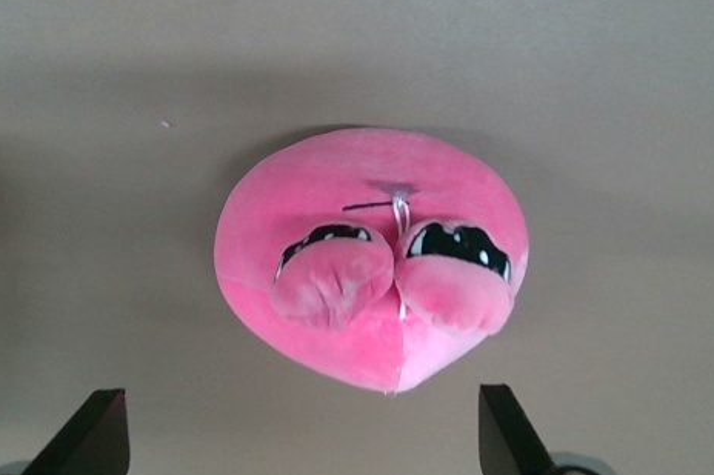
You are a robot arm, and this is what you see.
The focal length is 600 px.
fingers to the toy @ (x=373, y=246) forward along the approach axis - 0.09 metres
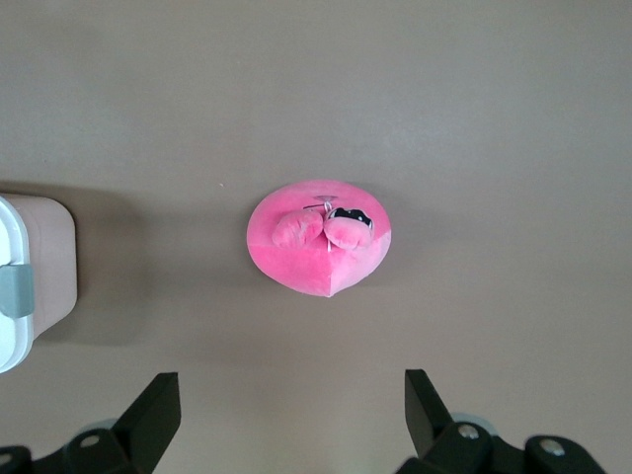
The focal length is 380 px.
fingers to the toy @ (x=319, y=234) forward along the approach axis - 0.24 metres
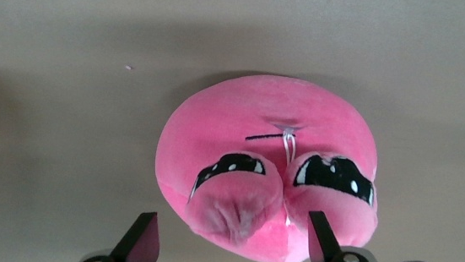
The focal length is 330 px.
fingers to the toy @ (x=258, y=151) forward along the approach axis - 0.06 metres
